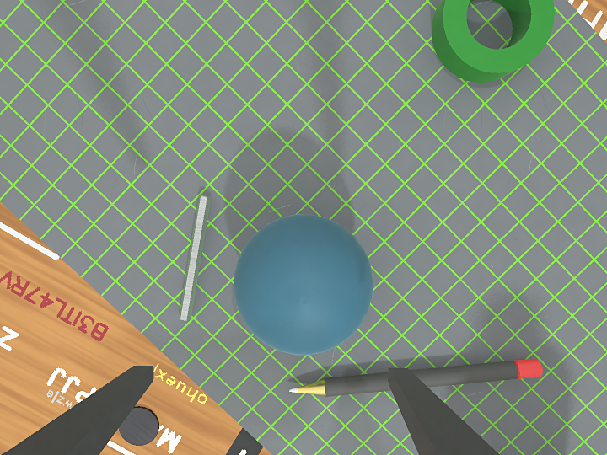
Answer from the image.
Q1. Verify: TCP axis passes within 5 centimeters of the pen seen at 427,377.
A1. no

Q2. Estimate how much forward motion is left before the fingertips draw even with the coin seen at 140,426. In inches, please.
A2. 3 inches

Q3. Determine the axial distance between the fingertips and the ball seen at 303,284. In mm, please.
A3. 20 millimeters

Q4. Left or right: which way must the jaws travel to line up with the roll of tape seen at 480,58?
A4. right

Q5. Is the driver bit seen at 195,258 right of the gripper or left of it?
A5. left

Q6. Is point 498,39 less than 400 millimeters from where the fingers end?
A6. yes

